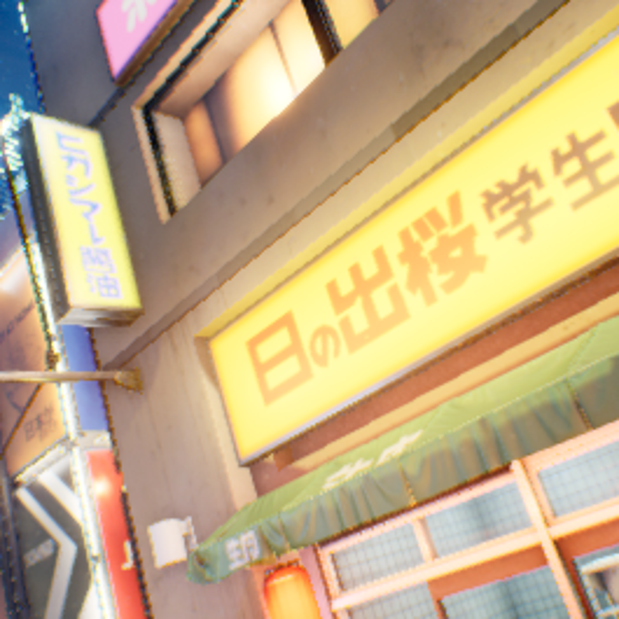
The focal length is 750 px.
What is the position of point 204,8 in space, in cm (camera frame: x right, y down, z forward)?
(-110, -320, 808)

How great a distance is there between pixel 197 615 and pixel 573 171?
5.60 meters

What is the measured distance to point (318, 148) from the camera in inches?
265

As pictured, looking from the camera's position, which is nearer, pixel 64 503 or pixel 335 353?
pixel 335 353

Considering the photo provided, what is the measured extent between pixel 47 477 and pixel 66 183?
27.7ft

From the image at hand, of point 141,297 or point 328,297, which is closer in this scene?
point 328,297

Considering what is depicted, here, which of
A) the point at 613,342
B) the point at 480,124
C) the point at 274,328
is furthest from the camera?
the point at 274,328

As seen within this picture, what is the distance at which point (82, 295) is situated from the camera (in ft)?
26.7

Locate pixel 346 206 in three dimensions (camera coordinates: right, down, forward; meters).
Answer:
(0.34, -0.88, 6.45)

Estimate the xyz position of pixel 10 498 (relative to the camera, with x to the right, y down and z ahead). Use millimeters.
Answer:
(-6324, 4045, 16186)

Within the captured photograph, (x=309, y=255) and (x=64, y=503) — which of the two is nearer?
(x=309, y=255)

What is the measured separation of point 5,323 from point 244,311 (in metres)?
11.2

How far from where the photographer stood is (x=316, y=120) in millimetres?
6773

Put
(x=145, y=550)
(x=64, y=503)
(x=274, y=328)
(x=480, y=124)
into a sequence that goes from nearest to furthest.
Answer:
(x=480, y=124) → (x=274, y=328) → (x=145, y=550) → (x=64, y=503)

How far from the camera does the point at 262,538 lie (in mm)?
5909

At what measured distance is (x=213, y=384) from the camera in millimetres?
7794

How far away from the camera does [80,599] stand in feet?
46.1

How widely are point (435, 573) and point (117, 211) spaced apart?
5.58 m

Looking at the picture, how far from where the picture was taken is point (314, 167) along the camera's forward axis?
6760 millimetres

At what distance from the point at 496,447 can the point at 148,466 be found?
493cm

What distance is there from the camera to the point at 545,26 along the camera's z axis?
520 cm

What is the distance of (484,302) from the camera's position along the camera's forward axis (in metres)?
5.56

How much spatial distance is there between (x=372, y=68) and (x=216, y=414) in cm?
367
